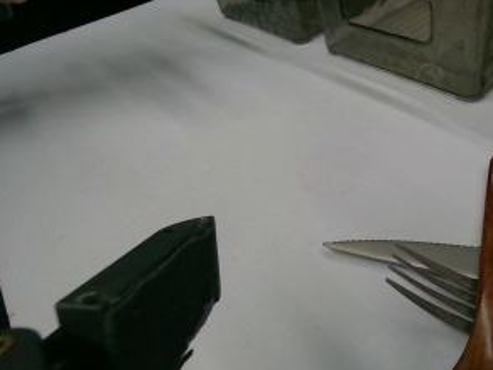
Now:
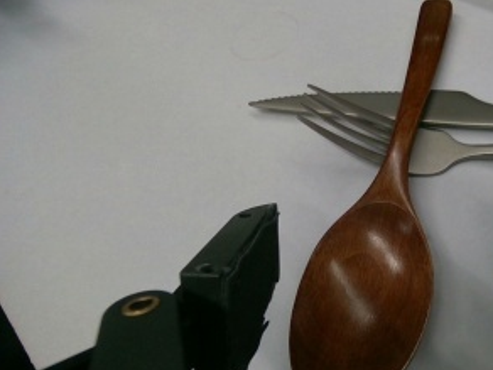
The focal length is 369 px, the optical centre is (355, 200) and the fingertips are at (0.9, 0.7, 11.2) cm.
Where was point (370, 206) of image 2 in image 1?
out of view
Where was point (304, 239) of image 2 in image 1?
out of view
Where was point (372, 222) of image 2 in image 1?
out of view
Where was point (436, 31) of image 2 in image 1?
out of view
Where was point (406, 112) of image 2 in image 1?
[489, 276]
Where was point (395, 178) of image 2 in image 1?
[487, 354]
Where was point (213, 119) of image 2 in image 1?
[285, 254]
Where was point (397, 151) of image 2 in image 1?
[487, 323]
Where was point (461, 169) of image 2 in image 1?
out of view
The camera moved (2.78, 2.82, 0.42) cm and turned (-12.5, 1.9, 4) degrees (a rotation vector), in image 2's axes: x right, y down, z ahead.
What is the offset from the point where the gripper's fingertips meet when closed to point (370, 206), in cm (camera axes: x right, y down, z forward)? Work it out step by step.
Match in image 1: out of view, so can't triangulate
Depth: about 10.5 cm
Right of the camera = (x - centre x) * depth / focal length = (370 - 355) * 10.5 / 369 = 0.4 cm
Down from the camera = (y - centre y) * depth / focal length = (206 - 200) * 10.5 / 369 = 0.2 cm
From the fingertips = (right, down, depth) - fingertips = (0.4, 0.2, 10.5) - (0.9, 0.7, 11.2) = (-0.5, -0.5, -0.7) cm
If I closed now, would that point be between the fingertips? yes
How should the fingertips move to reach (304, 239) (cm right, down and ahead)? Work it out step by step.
Match in image 1: out of view, so can't triangulate
Depth: about 13.5 cm
Right of the camera = (x - centre x) * depth / focal length = (304 - 355) * 13.5 / 369 = -1.9 cm
Down from the camera = (y - centre y) * depth / focal length = (239 - 200) * 13.5 / 369 = 1.4 cm
From the fingertips = (right, down, depth) - fingertips = (-1.9, 1.4, 13.5) - (0.9, 0.7, 11.2) = (-2.8, 0.7, 2.3) cm
If I closed now, would that point be between the fingertips? no
